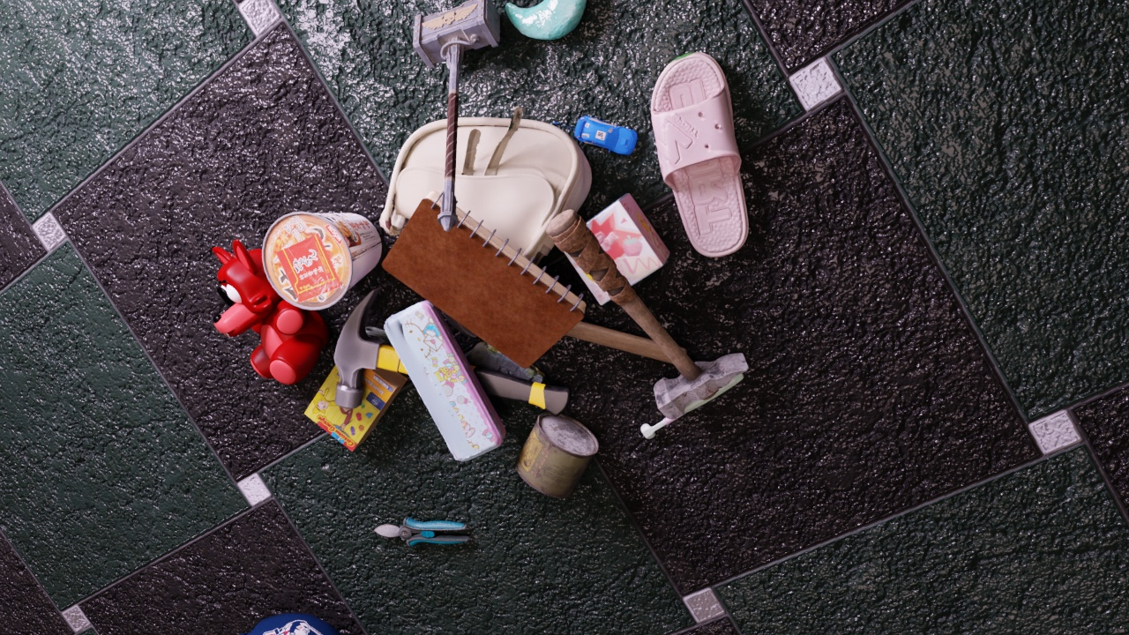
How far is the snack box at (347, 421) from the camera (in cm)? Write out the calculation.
Endpoints: (402, 374), (347, 449)
Physical size: about 13.2 cm
Apparent size = sqrt((402 - 347)^2 + (449 - 374)^2) = 93 px
Focal length: about 810 px
Distance = focal length * physical size / apparent size = 810 * 13.2 / 93 = 115.0 cm
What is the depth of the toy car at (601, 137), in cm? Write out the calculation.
Endpoints: (574, 126), (636, 145)
Physical size: about 7.6 cm
Apparent size = sqrt((636 - 574)^2 + (145 - 126)^2) = 65 px
Distance = focal length * physical size / apparent size = 810 * 7.6 / 65 = 94.7 cm
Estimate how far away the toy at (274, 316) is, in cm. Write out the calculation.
Endpoints: (212, 249), (315, 363)
Physical size: about 20.8 cm
Apparent size = sqrt((315 - 212)^2 + (363 - 249)^2) = 154 px
Distance = focal length * physical size / apparent size = 810 * 20.8 / 154 = 109.4 cm
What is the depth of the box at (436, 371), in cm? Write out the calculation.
Endpoints: (405, 308), (484, 453)
Physical size: about 21.3 cm
Apparent size = sqrt((484 - 405)^2 + (453 - 308)^2) = 165 px
Distance = focal length * physical size / apparent size = 810 * 21.3 / 165 = 104.6 cm
